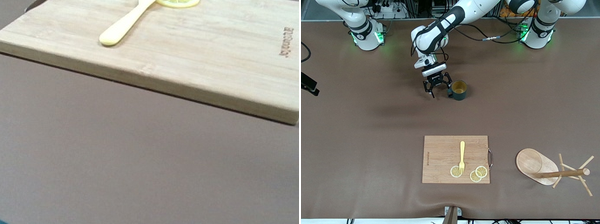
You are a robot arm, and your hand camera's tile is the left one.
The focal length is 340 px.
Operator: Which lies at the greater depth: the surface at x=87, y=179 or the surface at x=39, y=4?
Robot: surface at x=39, y=4
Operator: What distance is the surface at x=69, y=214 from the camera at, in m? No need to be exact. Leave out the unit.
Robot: 0.22
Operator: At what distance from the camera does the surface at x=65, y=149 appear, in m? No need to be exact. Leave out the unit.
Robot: 0.27
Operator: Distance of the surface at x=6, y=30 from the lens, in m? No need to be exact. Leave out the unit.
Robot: 0.39
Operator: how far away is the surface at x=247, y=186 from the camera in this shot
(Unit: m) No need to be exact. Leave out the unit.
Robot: 0.25
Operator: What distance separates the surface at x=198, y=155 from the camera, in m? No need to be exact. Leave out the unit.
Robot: 0.28
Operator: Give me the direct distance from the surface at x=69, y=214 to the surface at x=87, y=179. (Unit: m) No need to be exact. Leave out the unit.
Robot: 0.03
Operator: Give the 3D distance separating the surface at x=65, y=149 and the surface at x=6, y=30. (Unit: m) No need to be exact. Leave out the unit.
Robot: 0.20
